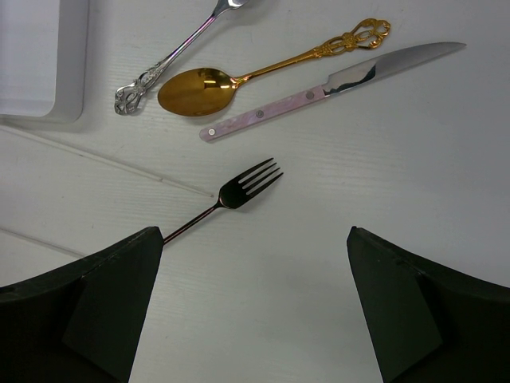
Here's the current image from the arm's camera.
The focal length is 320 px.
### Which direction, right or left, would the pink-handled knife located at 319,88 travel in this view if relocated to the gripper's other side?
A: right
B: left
B

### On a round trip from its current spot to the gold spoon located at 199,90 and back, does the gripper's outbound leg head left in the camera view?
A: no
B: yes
B

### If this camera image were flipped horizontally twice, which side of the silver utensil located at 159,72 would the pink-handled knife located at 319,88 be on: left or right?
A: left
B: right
B

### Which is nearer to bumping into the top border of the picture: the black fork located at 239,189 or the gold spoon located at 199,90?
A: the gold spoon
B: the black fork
A

